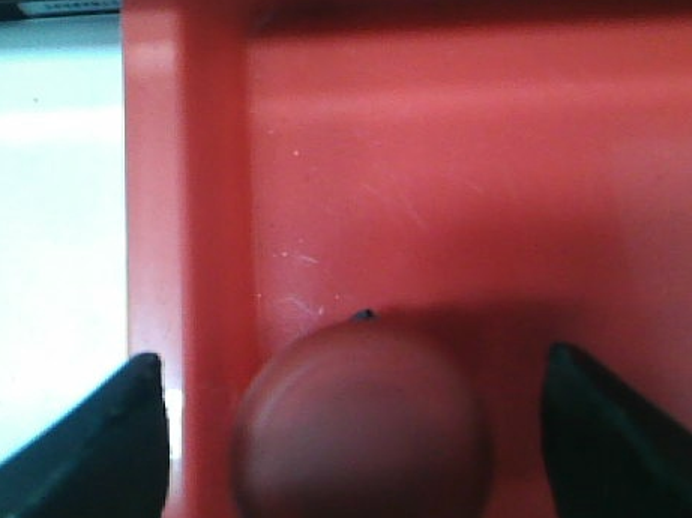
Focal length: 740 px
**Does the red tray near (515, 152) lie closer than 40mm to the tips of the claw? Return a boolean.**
False

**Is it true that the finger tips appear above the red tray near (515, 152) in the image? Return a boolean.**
False

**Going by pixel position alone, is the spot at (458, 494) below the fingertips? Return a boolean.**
True

